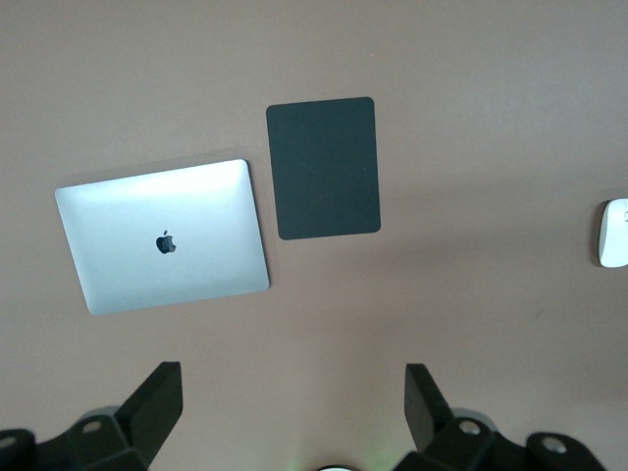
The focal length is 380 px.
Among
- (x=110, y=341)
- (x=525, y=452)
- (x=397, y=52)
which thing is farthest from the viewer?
(x=110, y=341)

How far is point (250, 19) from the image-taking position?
21.67 inches

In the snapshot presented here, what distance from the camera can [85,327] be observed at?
25.15 inches

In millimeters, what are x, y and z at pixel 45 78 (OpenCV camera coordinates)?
(-404, -241, 561)

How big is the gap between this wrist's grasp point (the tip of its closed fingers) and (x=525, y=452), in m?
0.09

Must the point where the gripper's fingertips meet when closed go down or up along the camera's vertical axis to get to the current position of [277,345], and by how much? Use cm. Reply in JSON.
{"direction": "down", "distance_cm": 12.0}

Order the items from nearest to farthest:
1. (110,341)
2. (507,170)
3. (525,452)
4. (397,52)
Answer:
1. (525,452)
2. (397,52)
3. (507,170)
4. (110,341)

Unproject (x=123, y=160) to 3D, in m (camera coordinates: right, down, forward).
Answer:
(-0.301, -0.123, 0.586)

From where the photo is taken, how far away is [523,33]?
56.1 centimetres

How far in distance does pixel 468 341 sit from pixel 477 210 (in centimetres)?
23.0

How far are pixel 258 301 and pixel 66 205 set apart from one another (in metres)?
0.34

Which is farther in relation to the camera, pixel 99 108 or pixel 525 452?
pixel 99 108

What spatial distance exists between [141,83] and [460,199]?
1.715ft

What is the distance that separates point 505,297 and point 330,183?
14.02 inches

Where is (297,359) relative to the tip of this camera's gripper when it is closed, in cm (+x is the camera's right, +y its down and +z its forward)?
(-2.3, 14.5, 49.4)

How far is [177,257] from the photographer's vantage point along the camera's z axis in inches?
24.00

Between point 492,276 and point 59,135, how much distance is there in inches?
28.54

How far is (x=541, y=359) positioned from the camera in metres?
0.67

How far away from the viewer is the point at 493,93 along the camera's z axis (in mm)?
577

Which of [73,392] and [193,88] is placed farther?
[73,392]

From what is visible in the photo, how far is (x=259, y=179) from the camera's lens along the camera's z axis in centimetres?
59.6

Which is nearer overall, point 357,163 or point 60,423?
point 357,163

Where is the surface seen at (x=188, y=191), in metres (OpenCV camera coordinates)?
(-0.199, -0.074, 0.588)

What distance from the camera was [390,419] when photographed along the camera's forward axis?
685 millimetres

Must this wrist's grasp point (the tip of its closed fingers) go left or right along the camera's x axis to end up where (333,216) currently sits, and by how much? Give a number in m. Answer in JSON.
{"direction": "right", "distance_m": 0.036}

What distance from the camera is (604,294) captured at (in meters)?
0.65

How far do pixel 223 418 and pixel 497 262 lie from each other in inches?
21.60
